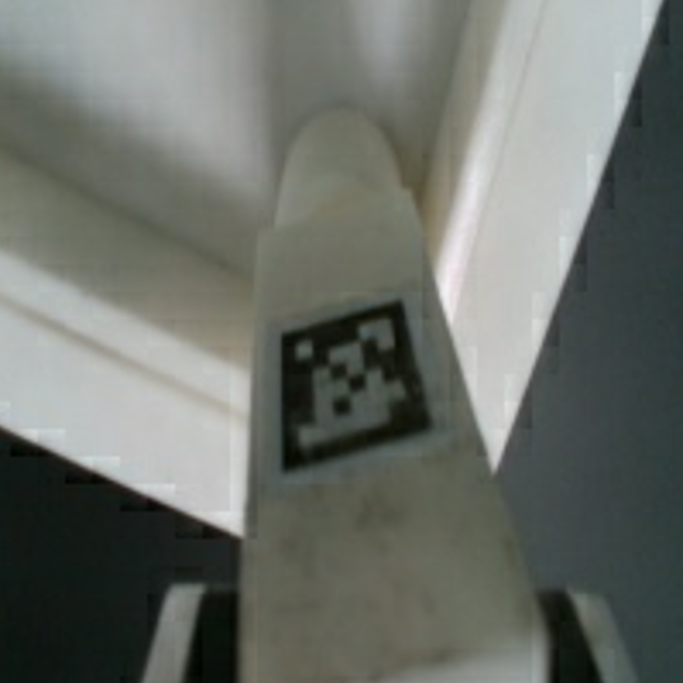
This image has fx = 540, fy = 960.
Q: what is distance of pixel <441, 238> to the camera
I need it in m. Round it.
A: about 0.12 m
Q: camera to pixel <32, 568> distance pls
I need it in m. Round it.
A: about 0.19 m
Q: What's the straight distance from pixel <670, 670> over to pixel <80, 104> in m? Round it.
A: about 0.22 m
